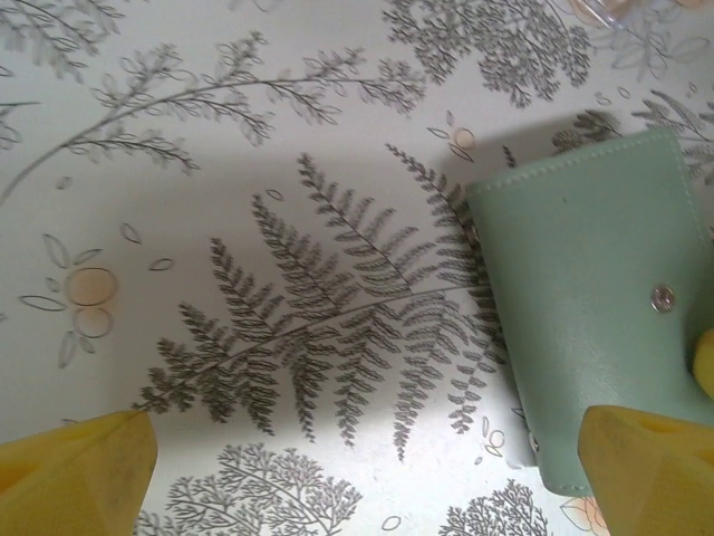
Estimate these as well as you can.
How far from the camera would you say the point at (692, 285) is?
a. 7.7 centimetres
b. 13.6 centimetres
b. 13.6 centimetres
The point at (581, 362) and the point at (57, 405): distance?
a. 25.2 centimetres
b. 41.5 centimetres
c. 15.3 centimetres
c. 15.3 centimetres
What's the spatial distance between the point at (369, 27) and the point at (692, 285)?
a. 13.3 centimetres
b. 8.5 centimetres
a. 13.3 centimetres
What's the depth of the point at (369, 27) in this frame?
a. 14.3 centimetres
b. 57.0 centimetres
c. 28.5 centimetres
a. 14.3 centimetres
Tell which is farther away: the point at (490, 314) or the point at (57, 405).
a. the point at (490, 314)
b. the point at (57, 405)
a. the point at (490, 314)
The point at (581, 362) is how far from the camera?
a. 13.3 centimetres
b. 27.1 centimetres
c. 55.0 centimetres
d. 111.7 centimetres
a. 13.3 centimetres
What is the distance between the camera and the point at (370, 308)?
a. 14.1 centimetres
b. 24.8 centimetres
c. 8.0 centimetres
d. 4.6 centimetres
a. 14.1 centimetres
